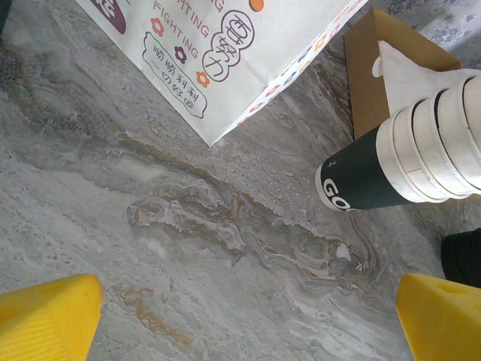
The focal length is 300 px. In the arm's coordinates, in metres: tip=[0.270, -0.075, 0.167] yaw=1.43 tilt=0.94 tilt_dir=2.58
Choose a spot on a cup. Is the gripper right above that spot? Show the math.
Cup: at (409, 162)
Going straight down, the gripper lands at: (147, 295)
Error right in the picture ~ 0.164 m
Error up in the picture ~ 0.097 m
Picture right, in the arm's axes = (cos(yaw), sin(yaw)) = (cos(1.43), sin(1.43)) = (0.140, 0.990)
Picture up, in the arm's axes = (-sin(yaw), cos(yaw)) = (-0.990, 0.140)
Move = error right * picture right + error up * picture up = 0.164 * (0.140, 0.990) + 0.097 * (-0.990, 0.140) = (-0.073, 0.176) m
Target = tip + move = (0.270, -0.075) + (-0.073, 0.176) = (0.197, 0.101) m
Length of the move = sqrt((-0.073)**2 + 0.176**2) = 0.191 m
Lined up (within 0.02 m)? 0.191 >= 0.02, so no
